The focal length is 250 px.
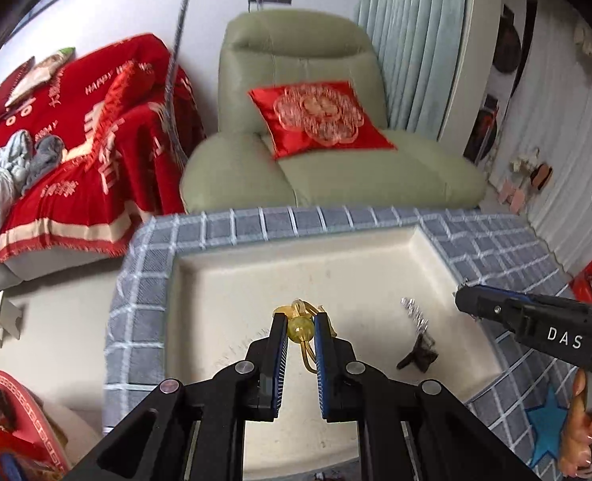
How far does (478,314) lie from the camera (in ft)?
0.417

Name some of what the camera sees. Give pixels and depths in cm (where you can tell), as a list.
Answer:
- cream tray [227, 272]: 25.7 cm
- yellow beaded bangle [300, 328]

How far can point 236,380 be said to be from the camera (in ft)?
0.226

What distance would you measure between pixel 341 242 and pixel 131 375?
0.853 ft

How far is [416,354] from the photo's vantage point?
0.598 ft

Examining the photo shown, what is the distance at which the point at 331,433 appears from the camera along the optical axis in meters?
0.147

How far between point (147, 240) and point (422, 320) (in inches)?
13.39

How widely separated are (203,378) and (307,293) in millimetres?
131

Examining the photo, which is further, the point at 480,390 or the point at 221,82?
the point at 221,82

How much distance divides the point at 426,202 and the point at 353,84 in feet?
2.275

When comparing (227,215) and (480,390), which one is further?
(227,215)

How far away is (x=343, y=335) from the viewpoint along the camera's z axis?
0.212m

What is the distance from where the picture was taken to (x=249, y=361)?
84 mm

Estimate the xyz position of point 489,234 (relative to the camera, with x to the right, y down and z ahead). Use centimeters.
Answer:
(35.4, -1.7, 34.9)

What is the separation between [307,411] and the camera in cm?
16.0

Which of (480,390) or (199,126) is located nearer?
(480,390)

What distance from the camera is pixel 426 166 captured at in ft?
2.317

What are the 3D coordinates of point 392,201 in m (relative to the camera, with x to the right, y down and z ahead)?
(0.246, -0.102, 0.589)
